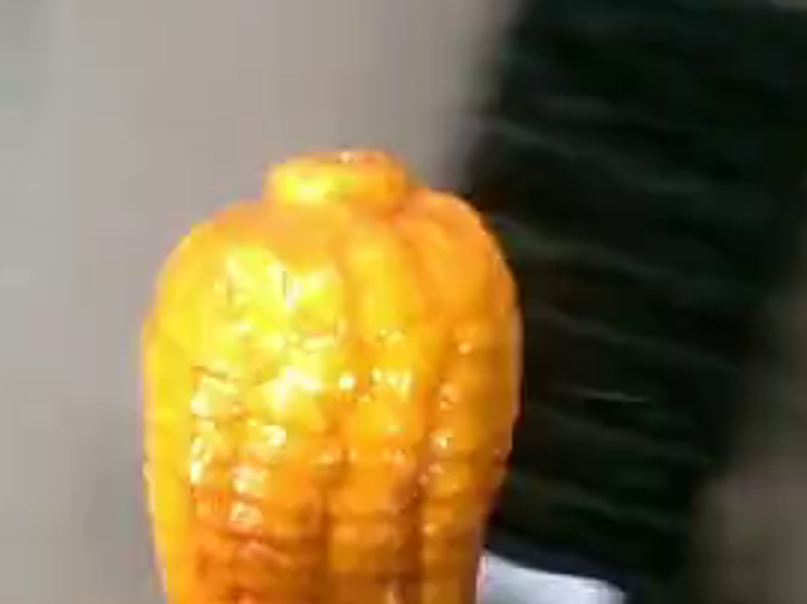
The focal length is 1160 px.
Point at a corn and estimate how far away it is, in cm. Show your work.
Location: (335, 316)
Edge pixels: (159, 562), (477, 562)
Size in pixels = 477 − 159 = 318 px
Real size ≈ 3.5 cm
Depth = focal length × real size ÷ size in pixels = 1160 × 3.5 ÷ 318 = 12.8 cm
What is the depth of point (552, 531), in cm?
40.4
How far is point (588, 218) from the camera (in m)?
0.38
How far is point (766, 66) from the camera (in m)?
0.36
